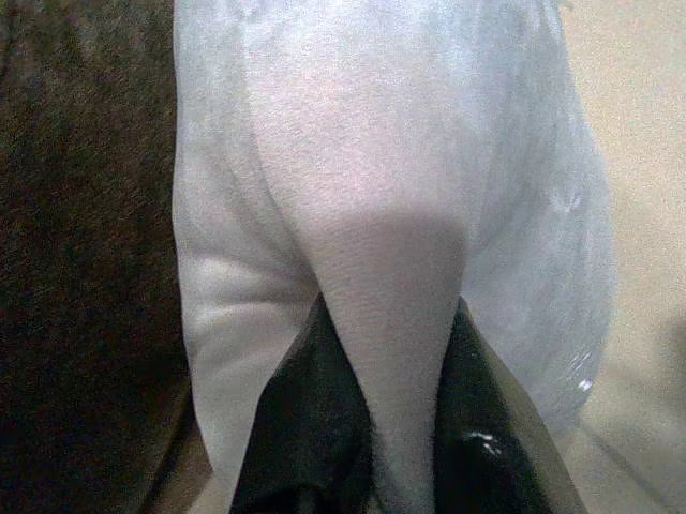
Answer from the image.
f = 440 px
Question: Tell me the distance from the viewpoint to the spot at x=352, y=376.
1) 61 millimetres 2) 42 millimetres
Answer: 1) 61 millimetres

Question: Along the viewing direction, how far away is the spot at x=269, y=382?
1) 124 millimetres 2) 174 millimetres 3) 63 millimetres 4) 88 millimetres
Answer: 3) 63 millimetres

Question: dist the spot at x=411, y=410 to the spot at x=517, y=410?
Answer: 14 millimetres

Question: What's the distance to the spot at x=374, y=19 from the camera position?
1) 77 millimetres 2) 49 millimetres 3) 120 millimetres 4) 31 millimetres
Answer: 1) 77 millimetres

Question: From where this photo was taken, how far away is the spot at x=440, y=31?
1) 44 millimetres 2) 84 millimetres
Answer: 2) 84 millimetres

